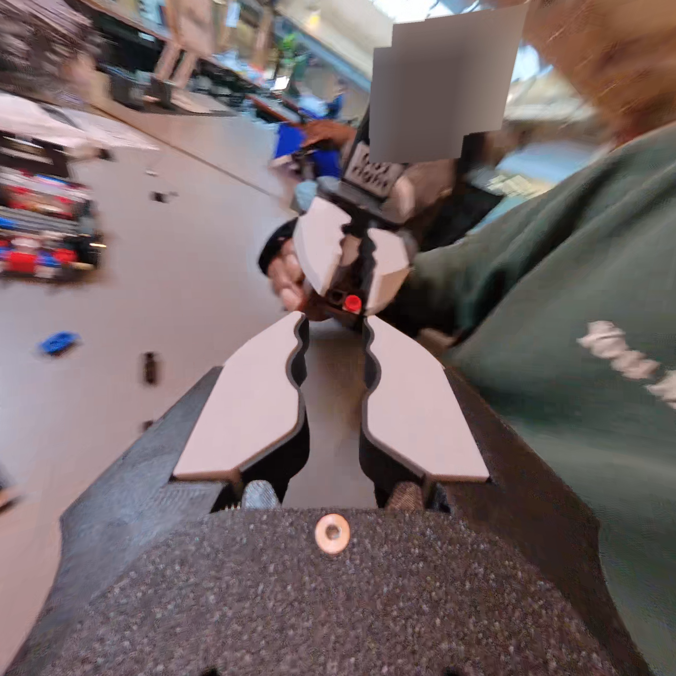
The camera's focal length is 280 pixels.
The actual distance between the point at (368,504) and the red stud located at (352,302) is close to 14.2 centimetres.
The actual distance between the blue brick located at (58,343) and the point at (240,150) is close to 84.5 centimetres.
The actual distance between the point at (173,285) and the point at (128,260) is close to 4.6 centimetres.
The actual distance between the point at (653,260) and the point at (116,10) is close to 380.4 centimetres.
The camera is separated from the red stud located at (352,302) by 13.7 centimetres.
